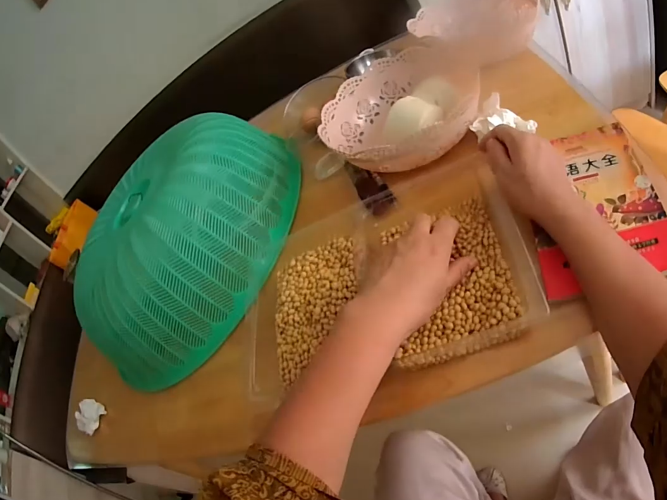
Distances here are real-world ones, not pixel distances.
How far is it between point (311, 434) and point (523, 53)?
59.9 centimetres

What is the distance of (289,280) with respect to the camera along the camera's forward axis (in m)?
0.491

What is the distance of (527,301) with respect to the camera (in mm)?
331

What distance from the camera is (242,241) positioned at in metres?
0.555

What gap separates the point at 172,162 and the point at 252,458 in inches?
19.51

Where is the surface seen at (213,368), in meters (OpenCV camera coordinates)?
(-0.184, 0.172, 0.540)

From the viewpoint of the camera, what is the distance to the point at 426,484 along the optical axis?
1.686 ft

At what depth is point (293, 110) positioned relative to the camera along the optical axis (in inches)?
28.35

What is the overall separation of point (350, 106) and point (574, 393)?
86.8 centimetres

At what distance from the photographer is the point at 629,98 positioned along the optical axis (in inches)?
45.79

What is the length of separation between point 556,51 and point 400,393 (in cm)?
119.3

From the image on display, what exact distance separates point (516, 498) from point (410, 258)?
32.09 inches

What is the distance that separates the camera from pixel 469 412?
106.7 cm

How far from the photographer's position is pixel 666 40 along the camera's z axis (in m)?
0.868

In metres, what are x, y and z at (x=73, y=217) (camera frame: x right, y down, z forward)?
(-1.215, -0.148, 1.493)

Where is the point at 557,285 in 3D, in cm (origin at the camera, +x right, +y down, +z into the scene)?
(21.0, 3.4, 32.2)

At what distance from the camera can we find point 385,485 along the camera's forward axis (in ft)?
1.802

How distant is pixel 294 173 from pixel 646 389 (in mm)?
596
